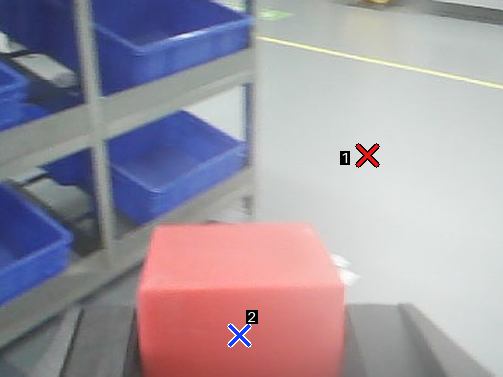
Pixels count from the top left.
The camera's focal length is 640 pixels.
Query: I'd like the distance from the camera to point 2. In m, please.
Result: 0.10
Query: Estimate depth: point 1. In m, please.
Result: 2.56
